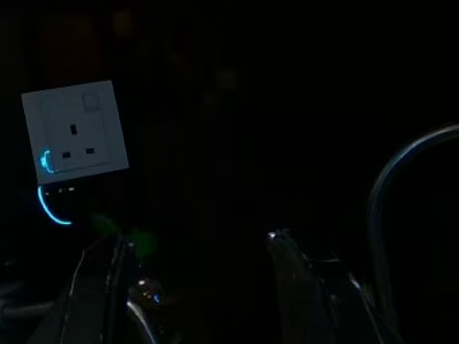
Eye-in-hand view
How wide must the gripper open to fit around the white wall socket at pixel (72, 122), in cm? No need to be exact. about 8 cm
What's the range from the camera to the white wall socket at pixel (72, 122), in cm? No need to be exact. about 50 cm
